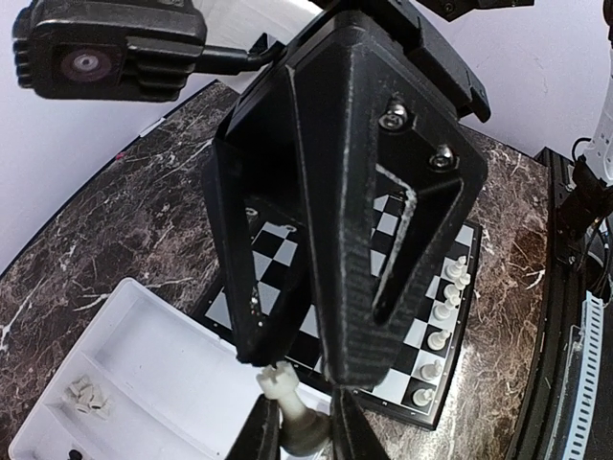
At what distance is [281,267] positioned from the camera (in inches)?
14.69

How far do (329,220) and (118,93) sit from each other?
74 millimetres

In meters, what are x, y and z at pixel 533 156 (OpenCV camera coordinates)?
(0.528, -0.167, 0.594)

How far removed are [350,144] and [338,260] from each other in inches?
0.92

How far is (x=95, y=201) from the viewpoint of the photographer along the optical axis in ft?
1.489

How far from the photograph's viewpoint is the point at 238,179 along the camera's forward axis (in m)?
0.120

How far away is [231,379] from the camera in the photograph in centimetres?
31.1

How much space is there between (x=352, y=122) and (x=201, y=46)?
0.047 metres

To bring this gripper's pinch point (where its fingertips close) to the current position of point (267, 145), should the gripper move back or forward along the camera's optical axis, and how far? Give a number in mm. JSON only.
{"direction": "forward", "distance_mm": 24}

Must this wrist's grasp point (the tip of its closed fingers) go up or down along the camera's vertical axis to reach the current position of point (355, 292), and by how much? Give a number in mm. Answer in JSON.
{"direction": "up", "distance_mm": 41}

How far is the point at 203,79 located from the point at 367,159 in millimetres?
703

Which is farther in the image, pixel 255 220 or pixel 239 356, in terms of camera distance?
pixel 255 220

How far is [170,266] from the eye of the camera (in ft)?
1.284

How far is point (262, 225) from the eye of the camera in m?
0.409

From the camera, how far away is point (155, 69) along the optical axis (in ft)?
0.248

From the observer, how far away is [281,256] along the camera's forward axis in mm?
383

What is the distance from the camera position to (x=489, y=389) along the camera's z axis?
29.9 cm

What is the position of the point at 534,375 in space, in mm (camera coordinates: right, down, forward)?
(288, 175, 302)

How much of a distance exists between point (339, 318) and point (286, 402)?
0.037 meters

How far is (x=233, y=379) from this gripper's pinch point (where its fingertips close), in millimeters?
249

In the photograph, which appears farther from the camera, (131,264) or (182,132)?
(182,132)

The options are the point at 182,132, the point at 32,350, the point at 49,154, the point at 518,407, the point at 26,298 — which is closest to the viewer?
the point at 518,407

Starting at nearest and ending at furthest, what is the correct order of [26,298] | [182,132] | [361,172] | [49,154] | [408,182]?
[361,172]
[408,182]
[26,298]
[49,154]
[182,132]

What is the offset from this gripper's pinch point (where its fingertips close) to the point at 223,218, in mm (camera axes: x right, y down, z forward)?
(-29, -59, 20)

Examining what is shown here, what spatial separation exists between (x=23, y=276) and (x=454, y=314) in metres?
0.593

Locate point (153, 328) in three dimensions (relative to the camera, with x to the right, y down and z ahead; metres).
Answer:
(-0.164, 0.110, 0.339)
